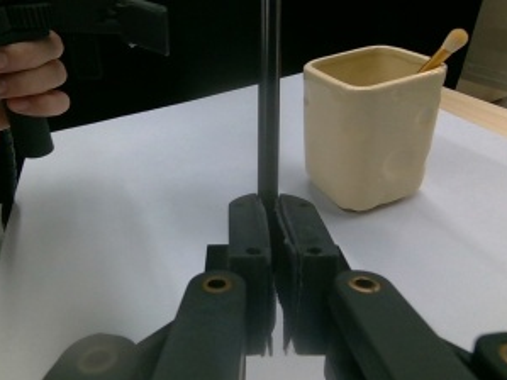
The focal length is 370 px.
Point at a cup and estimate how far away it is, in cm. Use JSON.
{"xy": [372, 100], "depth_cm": 24.4}
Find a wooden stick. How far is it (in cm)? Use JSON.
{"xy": [456, 39], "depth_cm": 23.9}
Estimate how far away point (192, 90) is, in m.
0.767
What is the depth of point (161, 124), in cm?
51.2
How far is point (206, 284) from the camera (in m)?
0.072
